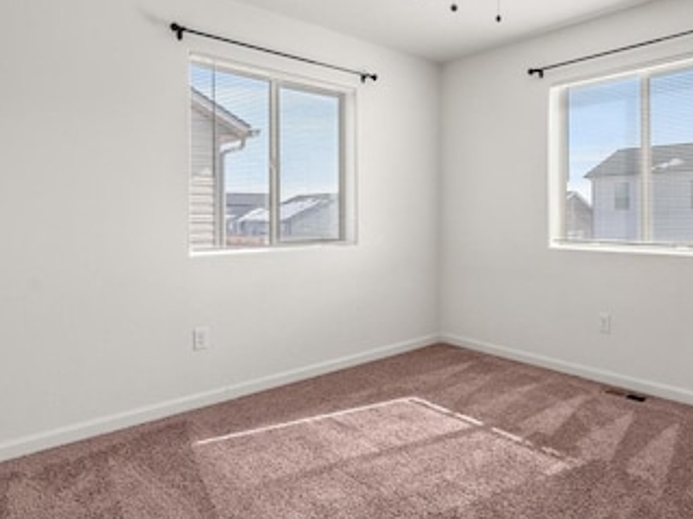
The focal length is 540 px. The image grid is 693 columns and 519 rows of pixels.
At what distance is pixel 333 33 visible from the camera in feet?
12.6

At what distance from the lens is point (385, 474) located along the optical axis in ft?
7.83

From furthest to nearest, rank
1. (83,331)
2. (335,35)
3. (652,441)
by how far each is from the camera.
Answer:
(335,35) → (83,331) → (652,441)

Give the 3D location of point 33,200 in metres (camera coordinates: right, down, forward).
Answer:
(-1.44, -0.29, 2.79)

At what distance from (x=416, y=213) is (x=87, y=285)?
7.99 feet

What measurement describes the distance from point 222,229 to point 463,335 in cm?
215

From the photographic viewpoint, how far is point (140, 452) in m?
2.75

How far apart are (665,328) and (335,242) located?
2.33 metres

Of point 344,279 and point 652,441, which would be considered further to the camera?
point 344,279

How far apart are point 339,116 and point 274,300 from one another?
1477 mm

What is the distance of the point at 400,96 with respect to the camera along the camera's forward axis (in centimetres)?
425

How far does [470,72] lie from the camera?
423 cm

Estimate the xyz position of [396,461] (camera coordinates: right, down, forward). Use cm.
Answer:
(25, 92, 250)

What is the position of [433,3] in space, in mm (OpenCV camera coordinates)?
(560, -1598, 3231)

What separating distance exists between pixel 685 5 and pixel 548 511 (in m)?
2.87

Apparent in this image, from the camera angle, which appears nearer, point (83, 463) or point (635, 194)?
point (83, 463)

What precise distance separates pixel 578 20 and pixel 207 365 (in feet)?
10.7

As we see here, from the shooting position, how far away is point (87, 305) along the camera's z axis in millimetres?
2963

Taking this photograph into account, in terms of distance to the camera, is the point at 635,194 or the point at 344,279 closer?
the point at 635,194

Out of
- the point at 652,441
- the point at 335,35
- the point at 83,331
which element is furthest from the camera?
the point at 335,35

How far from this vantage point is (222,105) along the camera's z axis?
3468 mm

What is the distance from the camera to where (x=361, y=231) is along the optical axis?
4.09m

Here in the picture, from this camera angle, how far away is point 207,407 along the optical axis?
335cm
